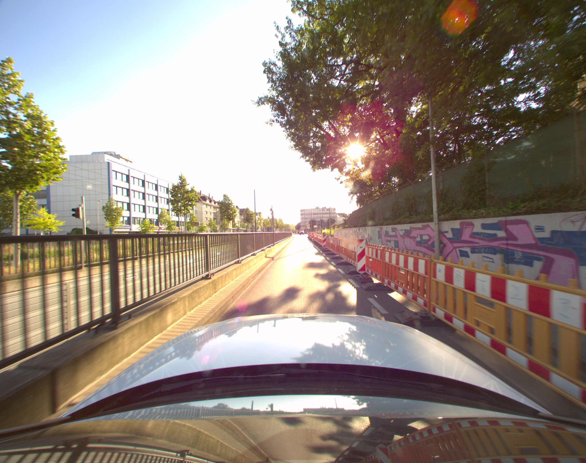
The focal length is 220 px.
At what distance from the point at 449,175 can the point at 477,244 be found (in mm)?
4774

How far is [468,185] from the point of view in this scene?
27.4 feet

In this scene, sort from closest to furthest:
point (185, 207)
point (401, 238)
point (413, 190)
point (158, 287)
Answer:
point (158, 287), point (401, 238), point (413, 190), point (185, 207)

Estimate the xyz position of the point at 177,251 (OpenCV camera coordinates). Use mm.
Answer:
(-2056, 369, 3778)

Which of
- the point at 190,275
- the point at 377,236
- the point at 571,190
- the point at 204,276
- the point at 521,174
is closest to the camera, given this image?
the point at 190,275

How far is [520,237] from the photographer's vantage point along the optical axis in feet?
15.9

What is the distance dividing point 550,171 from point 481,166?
2.23 metres

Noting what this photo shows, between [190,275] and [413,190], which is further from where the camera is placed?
[413,190]

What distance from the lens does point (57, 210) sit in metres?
47.5

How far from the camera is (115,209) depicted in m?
26.9

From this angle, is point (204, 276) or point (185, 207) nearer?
point (204, 276)

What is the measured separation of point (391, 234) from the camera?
11518 millimetres

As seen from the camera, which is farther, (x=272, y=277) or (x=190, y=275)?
(x=272, y=277)

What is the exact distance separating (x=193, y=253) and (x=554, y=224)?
22.8 ft

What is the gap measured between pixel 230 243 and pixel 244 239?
5.57 feet

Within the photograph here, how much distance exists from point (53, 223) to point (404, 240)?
149 feet

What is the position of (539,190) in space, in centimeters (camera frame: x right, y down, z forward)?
(655, -107, 591)

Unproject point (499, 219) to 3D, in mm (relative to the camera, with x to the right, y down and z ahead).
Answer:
(4909, -265, 5330)

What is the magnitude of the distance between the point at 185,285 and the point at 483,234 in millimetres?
7272

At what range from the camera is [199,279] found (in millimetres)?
4594

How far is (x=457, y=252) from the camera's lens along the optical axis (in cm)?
679

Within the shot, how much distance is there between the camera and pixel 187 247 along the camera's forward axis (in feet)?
13.5

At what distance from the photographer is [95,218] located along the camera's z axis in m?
47.3
